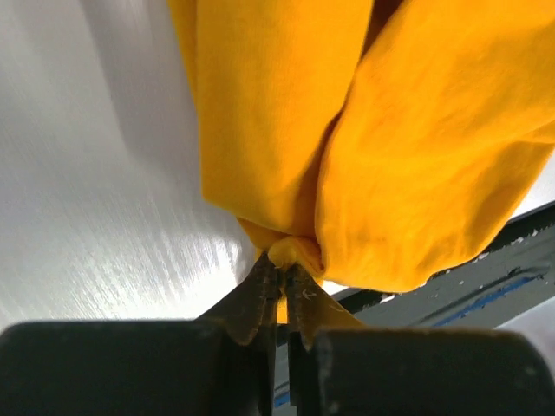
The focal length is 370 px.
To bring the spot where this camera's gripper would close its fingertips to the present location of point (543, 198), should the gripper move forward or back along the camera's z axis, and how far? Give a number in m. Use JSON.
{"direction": "forward", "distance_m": 0.086}

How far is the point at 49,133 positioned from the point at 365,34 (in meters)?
0.088

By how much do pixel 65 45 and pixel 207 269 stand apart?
0.299 ft

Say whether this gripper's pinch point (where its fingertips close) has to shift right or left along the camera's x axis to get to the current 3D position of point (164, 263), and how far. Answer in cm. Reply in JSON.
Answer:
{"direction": "left", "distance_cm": 4.4}

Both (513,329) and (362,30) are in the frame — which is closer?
(362,30)

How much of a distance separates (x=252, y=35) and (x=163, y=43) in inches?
1.04

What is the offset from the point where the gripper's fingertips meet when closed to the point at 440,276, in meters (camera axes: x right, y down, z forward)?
(0.104, 0.023, 0.087)

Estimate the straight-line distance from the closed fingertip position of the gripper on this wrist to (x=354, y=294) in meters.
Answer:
0.081

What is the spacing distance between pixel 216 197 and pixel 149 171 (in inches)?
0.87

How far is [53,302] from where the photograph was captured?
130 millimetres

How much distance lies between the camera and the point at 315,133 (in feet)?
0.356

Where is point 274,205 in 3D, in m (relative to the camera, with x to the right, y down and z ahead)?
(-0.001, -0.001, 0.118)

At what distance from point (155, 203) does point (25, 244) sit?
0.040m

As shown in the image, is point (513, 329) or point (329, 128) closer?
point (329, 128)

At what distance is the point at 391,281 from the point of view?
155mm

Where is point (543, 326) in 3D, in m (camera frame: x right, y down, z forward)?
(0.296, 0.132, 0.402)

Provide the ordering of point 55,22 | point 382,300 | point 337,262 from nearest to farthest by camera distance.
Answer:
point 55,22 → point 337,262 → point 382,300

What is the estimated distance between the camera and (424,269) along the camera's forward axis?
16.2cm

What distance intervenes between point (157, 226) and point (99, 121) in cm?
4.1

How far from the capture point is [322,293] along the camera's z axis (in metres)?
0.098

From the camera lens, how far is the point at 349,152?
119 millimetres

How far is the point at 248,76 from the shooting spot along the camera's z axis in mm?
94

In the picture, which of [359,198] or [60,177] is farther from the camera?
[359,198]

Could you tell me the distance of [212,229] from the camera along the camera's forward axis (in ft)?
0.460

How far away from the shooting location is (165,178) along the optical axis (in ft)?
0.396

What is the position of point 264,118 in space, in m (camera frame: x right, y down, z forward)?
(-0.003, -0.024, 0.100)

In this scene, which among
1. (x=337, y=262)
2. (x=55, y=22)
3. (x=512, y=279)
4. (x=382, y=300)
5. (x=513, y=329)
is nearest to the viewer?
(x=55, y=22)
